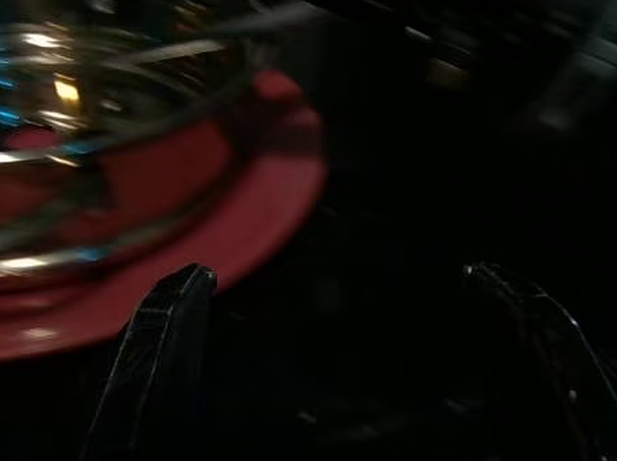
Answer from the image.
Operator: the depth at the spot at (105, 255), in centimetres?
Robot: Looks like 14.9cm.
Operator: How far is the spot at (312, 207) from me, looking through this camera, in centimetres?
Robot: 20.5cm.
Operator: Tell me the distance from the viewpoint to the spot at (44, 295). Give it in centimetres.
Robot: 14.3cm, roughly.
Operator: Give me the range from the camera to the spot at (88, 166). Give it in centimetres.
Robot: Around 13.5cm.
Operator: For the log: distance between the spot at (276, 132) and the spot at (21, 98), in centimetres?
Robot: My estimate is 9.6cm.
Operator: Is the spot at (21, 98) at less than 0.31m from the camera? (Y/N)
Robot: Y
